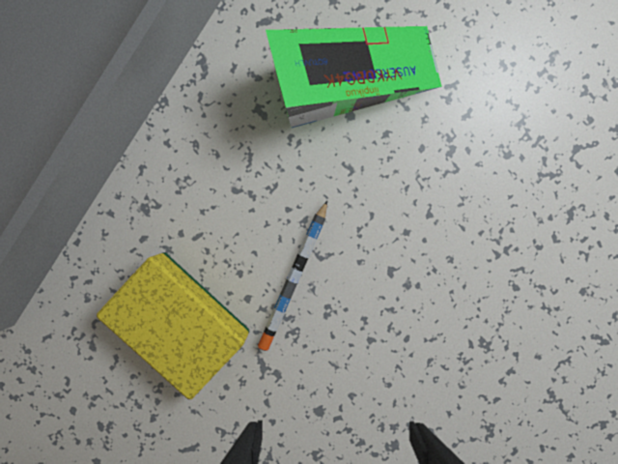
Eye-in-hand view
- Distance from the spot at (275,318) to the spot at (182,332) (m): 0.07m
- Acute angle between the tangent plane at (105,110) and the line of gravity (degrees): 0 degrees
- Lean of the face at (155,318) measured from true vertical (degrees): 90 degrees
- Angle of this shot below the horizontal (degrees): 86 degrees
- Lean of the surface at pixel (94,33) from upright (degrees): 90 degrees
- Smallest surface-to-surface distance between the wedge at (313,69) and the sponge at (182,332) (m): 0.13m
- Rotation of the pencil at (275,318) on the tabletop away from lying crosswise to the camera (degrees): 66 degrees
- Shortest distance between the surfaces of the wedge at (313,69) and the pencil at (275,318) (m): 0.06m
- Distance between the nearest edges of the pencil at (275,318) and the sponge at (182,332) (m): 0.01m
